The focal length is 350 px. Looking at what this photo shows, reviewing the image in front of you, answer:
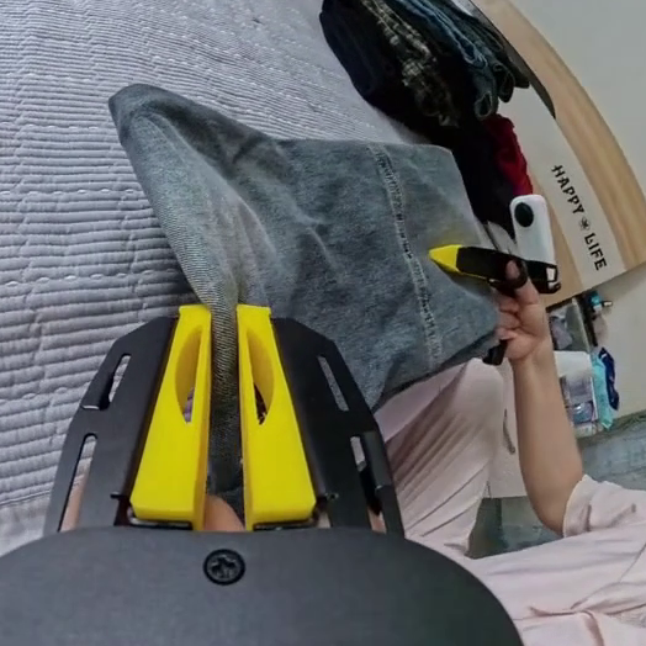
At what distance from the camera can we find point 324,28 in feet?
2.545

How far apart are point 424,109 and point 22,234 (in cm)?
94.6

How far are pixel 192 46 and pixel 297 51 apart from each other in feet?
1.069

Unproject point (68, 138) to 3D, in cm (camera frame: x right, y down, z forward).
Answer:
(-20.5, -15.5, 20.8)

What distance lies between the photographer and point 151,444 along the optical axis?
6.8 centimetres

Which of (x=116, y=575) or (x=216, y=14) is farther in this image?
(x=216, y=14)

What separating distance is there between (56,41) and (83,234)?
26.2 cm

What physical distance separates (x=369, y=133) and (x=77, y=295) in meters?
0.653

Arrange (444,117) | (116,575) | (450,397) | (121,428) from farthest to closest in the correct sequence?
1. (444,117)
2. (450,397)
3. (121,428)
4. (116,575)

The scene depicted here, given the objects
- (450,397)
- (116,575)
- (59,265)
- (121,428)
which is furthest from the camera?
(450,397)

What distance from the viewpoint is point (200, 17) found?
41.0 centimetres

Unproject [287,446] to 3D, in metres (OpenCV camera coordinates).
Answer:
(-0.007, 0.028, 0.077)

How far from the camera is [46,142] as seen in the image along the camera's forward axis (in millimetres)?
192

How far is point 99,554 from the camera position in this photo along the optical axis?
0.136ft

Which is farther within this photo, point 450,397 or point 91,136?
point 450,397

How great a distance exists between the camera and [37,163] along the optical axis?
0.184 meters

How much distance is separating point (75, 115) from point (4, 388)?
24.4 centimetres

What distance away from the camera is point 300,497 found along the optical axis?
6.7 cm

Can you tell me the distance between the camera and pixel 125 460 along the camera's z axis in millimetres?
62

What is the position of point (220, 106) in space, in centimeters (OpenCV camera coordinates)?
(-11.5, -26.6, 36.0)

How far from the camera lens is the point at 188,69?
1.126 ft

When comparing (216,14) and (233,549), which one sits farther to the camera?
(216,14)

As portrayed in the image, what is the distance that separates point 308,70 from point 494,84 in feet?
1.504
